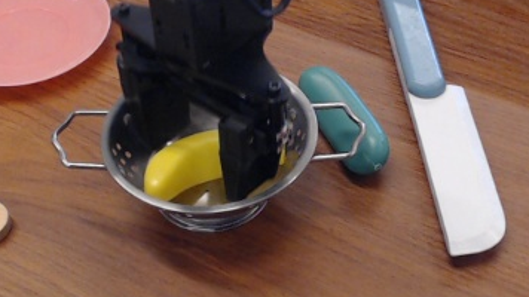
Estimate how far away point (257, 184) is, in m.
0.41
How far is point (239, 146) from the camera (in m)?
0.37
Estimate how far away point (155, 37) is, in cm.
37.9
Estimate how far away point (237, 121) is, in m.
0.37
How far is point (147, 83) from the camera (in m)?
0.41
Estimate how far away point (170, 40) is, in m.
0.37
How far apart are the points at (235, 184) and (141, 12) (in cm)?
8.8
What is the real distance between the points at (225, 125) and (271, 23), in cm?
5.2
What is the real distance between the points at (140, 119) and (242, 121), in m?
0.07
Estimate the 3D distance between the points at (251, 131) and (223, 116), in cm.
2.2
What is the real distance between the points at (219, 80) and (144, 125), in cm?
7.2
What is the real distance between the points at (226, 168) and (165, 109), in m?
0.06
